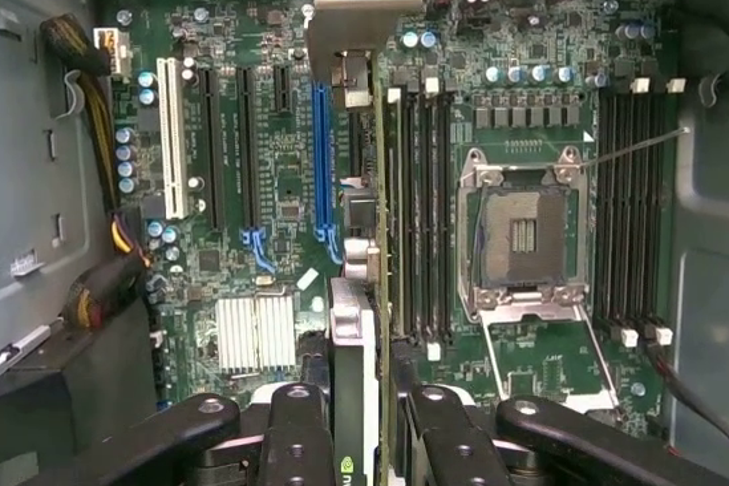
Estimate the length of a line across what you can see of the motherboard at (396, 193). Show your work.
Actual size ≈ 31.9 cm
Opposite edges: (123, 199), (671, 187)
Size in the image = √((671 − 123)² + (199 − 187)²) = 548 px
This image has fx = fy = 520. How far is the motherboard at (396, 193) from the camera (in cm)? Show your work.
Depth = focal length × actual size ÷ size in the image = 520 × 31.9 ÷ 548 = 30.3 cm
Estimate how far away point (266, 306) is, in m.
0.302
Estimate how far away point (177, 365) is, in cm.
30.7
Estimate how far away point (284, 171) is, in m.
0.297
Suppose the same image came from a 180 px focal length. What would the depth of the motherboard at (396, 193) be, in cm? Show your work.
Depth = focal length × actual size ÷ size in the image = 180 × 31.9 ÷ 548 = 10.5 cm
